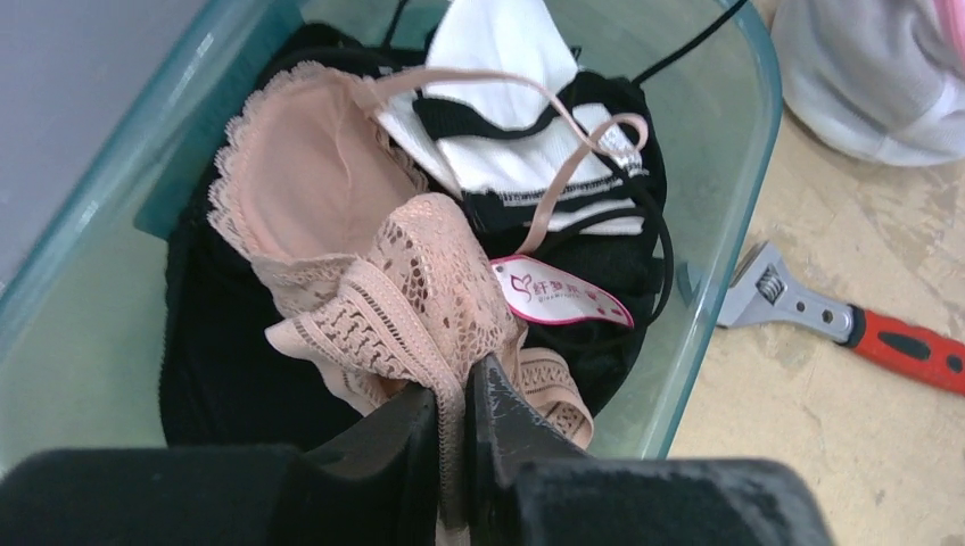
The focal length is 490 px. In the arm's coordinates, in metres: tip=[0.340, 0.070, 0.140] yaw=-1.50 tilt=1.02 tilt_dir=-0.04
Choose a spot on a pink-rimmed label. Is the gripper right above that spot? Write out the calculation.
Pink-rimmed label: at (551, 296)
Going straight down, the gripper lands at: (432, 363)
Offset right in the image ≈ 0.043 m
Offset up in the image ≈ 0.027 m
Image right, in the arm's axes = (cos(yaw), sin(yaw)) = (cos(-1.50), sin(-1.50)) = (0.071, -0.997)
Image up, in the arm's axes = (-sin(yaw), cos(yaw)) = (0.997, 0.071)
Move = offset right * image right + offset up * image up = 0.043 * (0.071, -0.997) + 0.027 * (0.997, 0.071) = (0.030, -0.041) m
Goal = tip + move = (0.340, 0.070) + (0.030, -0.041) = (0.370, 0.029) m
Length of the move = sqrt(0.030^2 + (-0.041)^2) = 0.051 m
Lined up (within 0.02 m)? 0.051 >= 0.02, so no
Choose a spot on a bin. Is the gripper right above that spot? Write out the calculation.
Bin: at (82, 304)
Going straight down, the gripper lands at: (432, 363)
Offset right in the image ≈ -0.176 m
Offset up in the image ≈ 0.028 m
Image right, in the arm's axes = (cos(yaw), sin(yaw)) = (cos(-1.50), sin(-1.50)) = (0.071, -0.997)
Image up, in the arm's axes = (-sin(yaw), cos(yaw)) = (0.997, 0.071)
Move = offset right * image right + offset up * image up = -0.176 * (0.071, -0.997) + 0.028 * (0.997, 0.071) = (0.015, 0.177) m
Goal = tip + move = (0.340, 0.070) + (0.015, 0.177) = (0.355, 0.247) m
Length of the move = sqrt(0.015^2 + 0.177^2) = 0.178 m
Lined up (within 0.02 m)? 0.178 >= 0.02, so no
